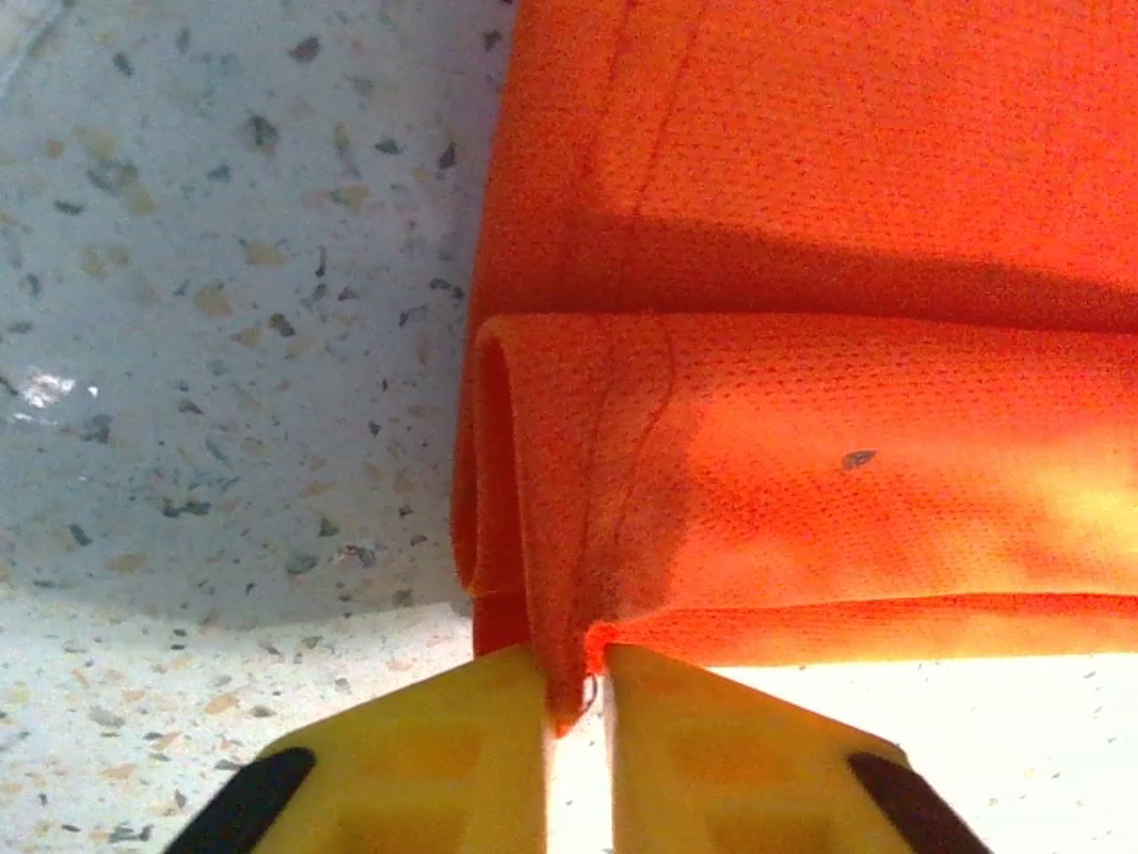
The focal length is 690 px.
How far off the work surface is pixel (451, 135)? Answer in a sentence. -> Pixel (451, 135) is 0.0 in above the work surface.
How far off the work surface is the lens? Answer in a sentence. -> The lens's height over the work surface is 3.1 in.
